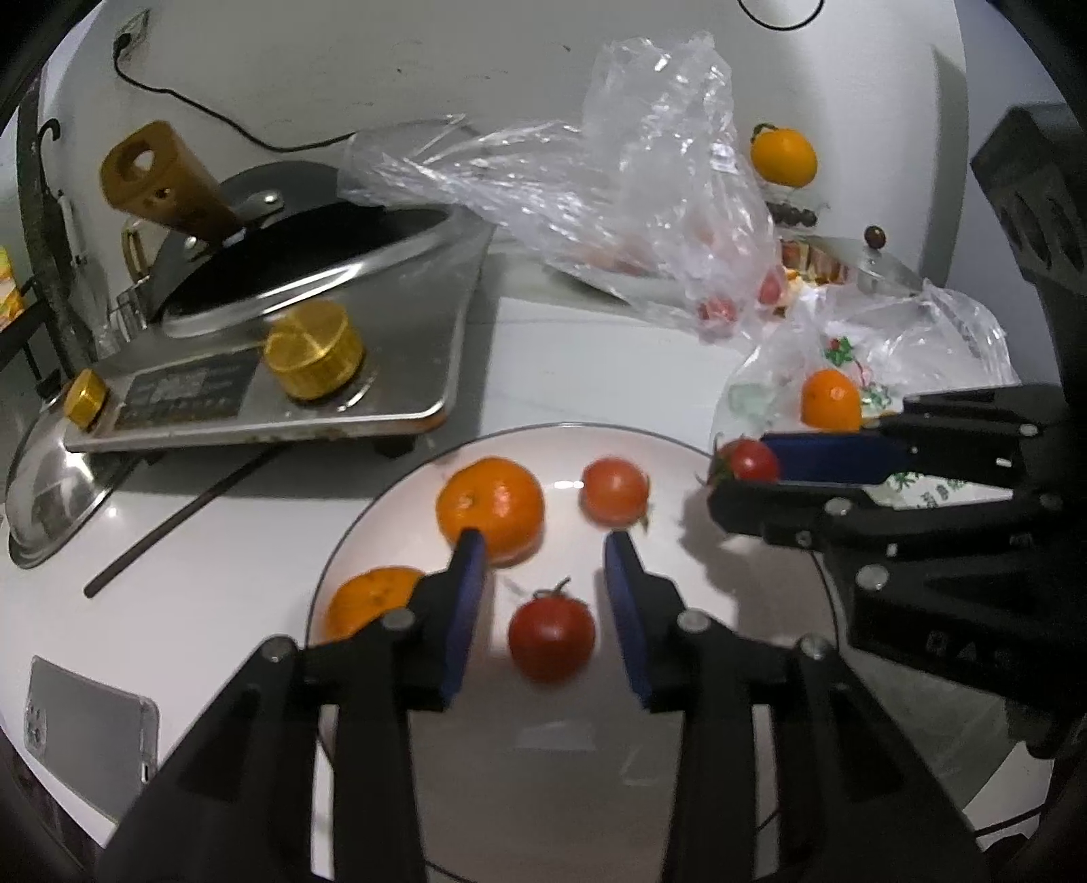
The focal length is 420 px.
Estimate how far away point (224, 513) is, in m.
0.19
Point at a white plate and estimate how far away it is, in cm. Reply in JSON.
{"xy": [541, 786], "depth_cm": 9.3}
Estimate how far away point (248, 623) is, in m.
0.14
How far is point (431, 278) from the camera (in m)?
0.21
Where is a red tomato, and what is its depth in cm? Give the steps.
Pixel: (613, 485)
Endpoints: (582, 489), (648, 495)
Size in the image = sqrt((648 - 582)**2 + (495 - 489)**2) = 66 px
Actual size ~ 2.6 cm
Distance from the camera = focal length * actual size / size in the image = 420 * 2.6 / 66 = 16.5 cm
